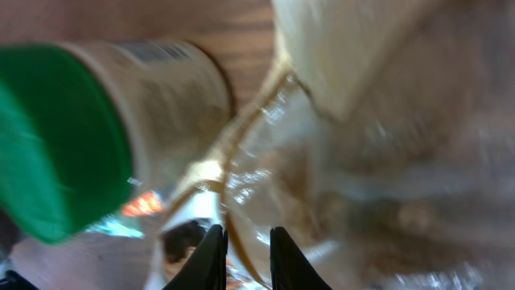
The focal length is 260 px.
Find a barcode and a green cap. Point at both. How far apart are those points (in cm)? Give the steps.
Barcode: at (149, 52), depth ≈ 10.3 cm
Green cap: at (67, 164), depth ≈ 6.9 cm
Gap in the image plane ≈ 4.2 cm
Depth gap = 10.3 − 6.9 = 3.4 cm
Distance = √(gap in the image plane² + depth gap²) = √(4.2² + 3.4²) = 5.4 cm
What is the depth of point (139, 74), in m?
0.090
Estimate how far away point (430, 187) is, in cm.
9.8
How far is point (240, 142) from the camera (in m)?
0.114
